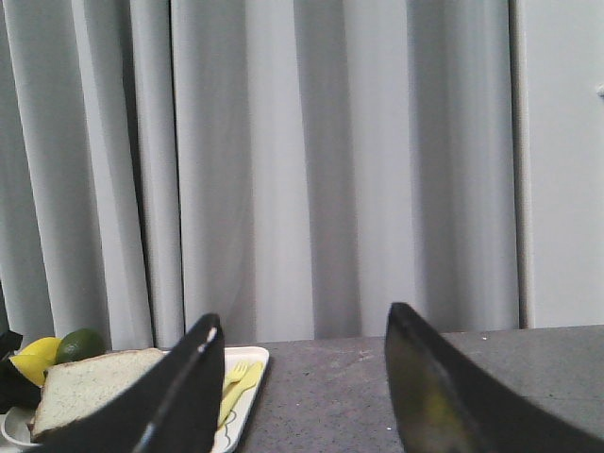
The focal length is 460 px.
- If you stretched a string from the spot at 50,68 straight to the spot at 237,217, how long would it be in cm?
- The distance is about 38.5 centimeters.
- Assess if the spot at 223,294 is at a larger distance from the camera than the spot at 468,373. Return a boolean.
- True
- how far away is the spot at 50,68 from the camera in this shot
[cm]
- Roughly 76.1 centimeters.
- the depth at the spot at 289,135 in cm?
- Close to 74.7 centimeters.
